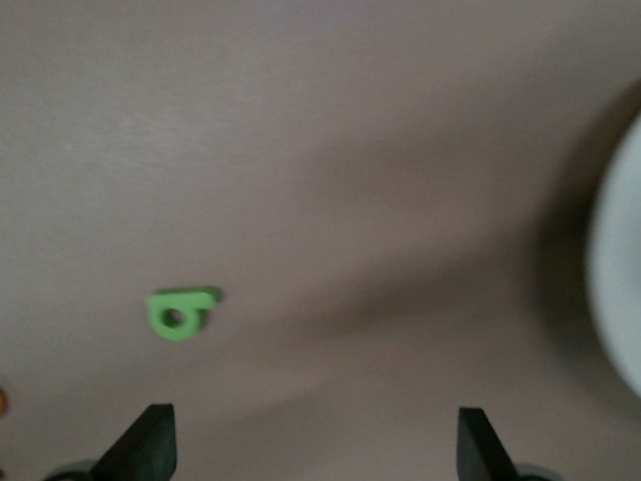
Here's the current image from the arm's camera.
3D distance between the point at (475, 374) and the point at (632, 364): 2.9 inches
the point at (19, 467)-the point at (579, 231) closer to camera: The point at (579, 231)
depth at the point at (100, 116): 8.9 inches
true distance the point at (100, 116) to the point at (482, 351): 8.5 inches
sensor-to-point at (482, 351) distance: 9.4 inches
